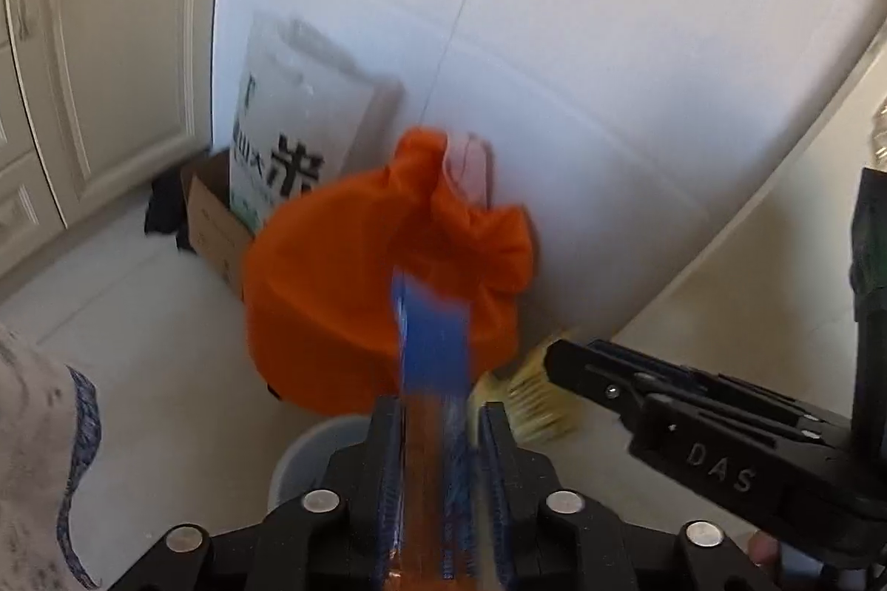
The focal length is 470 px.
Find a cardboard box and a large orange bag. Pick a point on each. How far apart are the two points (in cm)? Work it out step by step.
Cardboard box: pixel (218, 235), depth ~ 81.0 cm
Large orange bag: pixel (321, 265), depth ~ 52.2 cm
Difference across the image ~ 29.2 cm
Depth difference = 81.0 - 52.2 = 28.8 cm
Straight-line distance = sqrt(difference across the image**2 + depth difference**2) = sqrt(29.2**2 + 28.8**2) = 41.0 cm
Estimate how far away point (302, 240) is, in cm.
51.5
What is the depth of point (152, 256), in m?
0.872
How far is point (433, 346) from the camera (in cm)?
14.1
